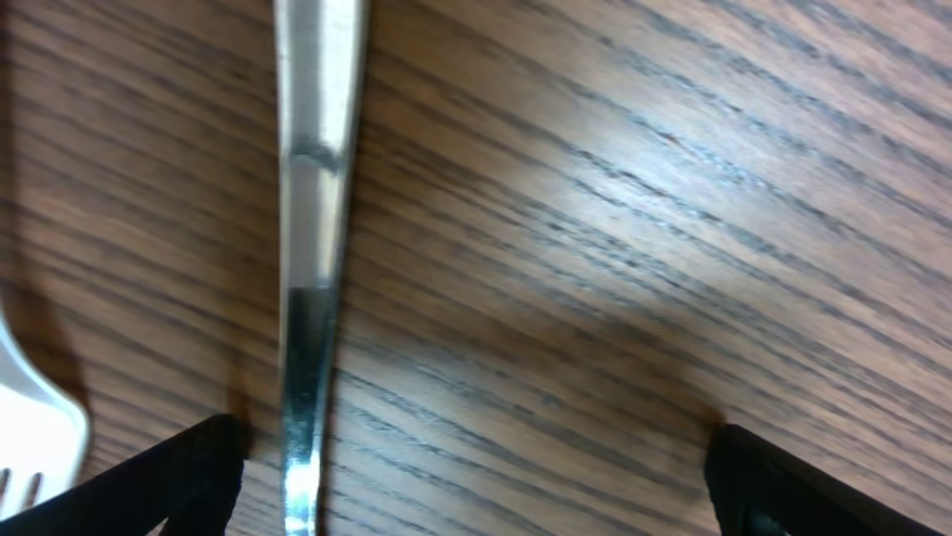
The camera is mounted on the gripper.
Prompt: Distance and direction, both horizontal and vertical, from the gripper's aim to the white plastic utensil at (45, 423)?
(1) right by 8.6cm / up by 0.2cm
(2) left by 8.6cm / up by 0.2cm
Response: 2

